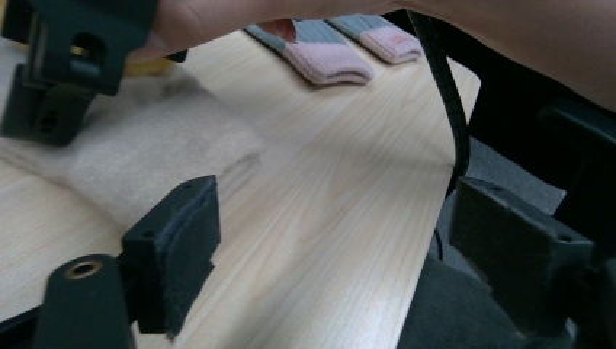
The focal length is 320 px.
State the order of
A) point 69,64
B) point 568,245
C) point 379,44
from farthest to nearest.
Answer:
1. point 379,44
2. point 69,64
3. point 568,245

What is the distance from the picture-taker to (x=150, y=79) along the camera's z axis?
0.666ft

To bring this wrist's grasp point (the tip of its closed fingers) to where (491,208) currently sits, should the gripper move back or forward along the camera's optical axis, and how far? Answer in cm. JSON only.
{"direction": "back", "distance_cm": 3.2}

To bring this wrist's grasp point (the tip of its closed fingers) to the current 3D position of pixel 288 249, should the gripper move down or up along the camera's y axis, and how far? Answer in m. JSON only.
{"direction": "down", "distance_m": 0.032}

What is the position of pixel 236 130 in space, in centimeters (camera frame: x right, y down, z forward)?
(-4.7, -2.9, 20.6)

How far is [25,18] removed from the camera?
6.26 inches

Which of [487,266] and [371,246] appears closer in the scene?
[487,266]

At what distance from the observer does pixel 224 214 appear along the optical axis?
0.552 feet

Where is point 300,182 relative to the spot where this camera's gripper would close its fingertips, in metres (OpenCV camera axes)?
(-0.015, -0.003, 0.086)

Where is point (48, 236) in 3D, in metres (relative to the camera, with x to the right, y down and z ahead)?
(-0.111, 0.026, 0.134)

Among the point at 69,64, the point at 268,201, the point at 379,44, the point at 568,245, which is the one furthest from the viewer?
the point at 379,44

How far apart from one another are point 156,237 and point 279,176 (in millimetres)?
134

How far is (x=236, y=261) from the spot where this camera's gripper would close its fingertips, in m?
0.069

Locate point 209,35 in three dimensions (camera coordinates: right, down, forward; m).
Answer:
(-0.041, -0.058, 0.131)

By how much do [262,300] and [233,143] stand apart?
0.320 feet

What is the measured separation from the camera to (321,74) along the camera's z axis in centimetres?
26.1

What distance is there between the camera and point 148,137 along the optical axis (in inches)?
6.83

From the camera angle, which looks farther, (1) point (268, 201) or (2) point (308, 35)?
(2) point (308, 35)

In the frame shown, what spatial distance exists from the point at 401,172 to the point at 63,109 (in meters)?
0.207

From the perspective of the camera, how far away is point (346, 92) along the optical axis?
0.949 ft

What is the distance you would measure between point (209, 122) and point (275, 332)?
127mm

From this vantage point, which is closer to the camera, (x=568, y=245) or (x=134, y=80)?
(x=568, y=245)

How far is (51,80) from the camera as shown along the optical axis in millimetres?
100

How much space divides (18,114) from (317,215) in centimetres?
14.4

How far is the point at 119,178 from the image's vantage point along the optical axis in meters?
0.154

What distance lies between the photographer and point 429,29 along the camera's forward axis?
0.191 meters

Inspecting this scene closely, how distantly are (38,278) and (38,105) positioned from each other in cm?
6.8
